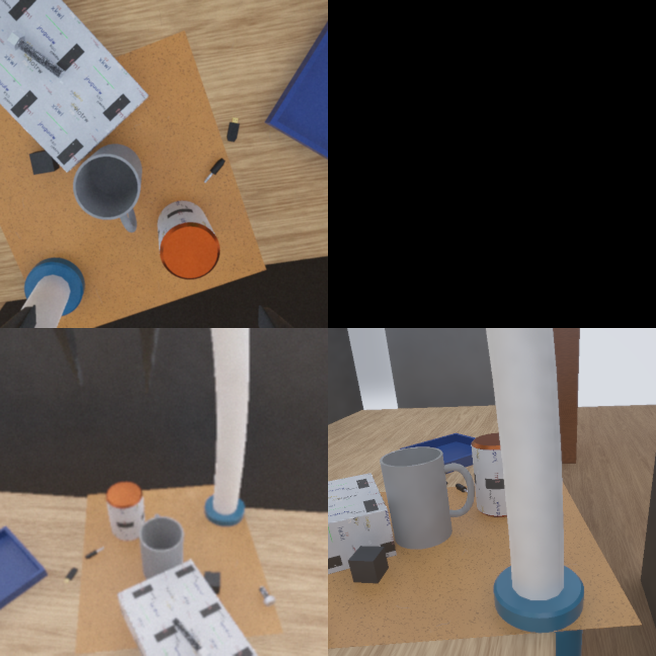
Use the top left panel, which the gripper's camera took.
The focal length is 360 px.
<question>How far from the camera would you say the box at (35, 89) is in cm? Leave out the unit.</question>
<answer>44.3</answer>
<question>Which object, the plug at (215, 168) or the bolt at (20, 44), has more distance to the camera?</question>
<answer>plug</answer>
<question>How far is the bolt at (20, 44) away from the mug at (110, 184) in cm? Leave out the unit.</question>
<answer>22.5</answer>
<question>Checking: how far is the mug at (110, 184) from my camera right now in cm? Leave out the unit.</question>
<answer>52.9</answer>
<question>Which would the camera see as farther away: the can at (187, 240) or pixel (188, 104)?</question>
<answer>pixel (188, 104)</answer>
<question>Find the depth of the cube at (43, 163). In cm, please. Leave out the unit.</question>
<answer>49.3</answer>
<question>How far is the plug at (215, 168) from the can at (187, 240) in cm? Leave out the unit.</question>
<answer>13.3</answer>
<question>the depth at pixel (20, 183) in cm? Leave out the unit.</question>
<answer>52.7</answer>
